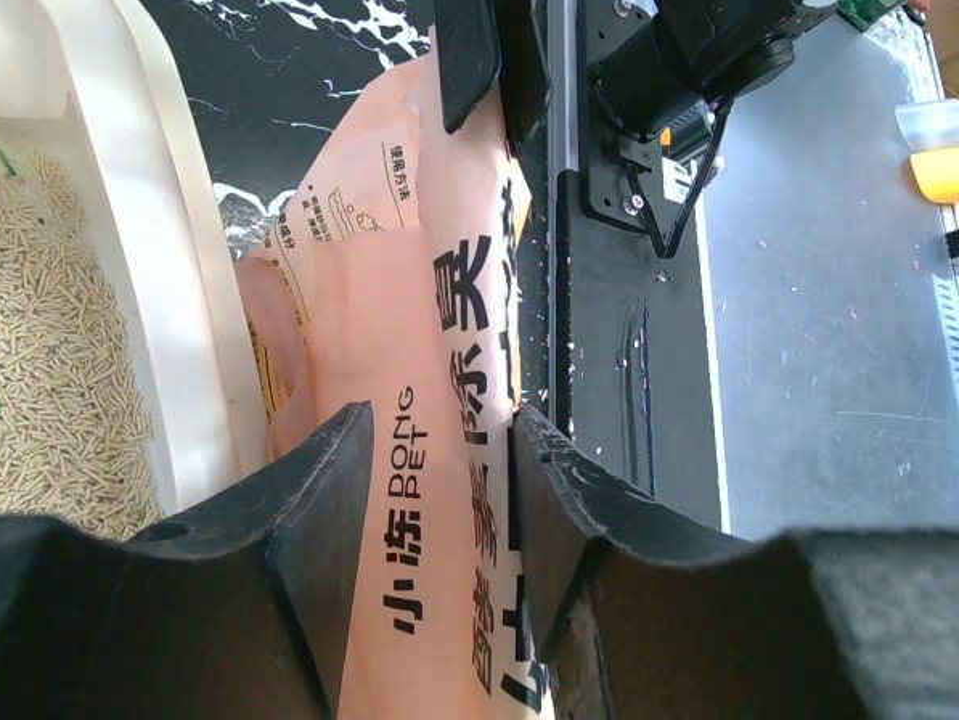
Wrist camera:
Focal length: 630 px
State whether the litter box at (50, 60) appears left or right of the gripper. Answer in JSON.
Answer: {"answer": "left"}
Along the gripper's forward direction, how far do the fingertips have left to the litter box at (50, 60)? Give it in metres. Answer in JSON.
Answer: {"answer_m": 0.106}
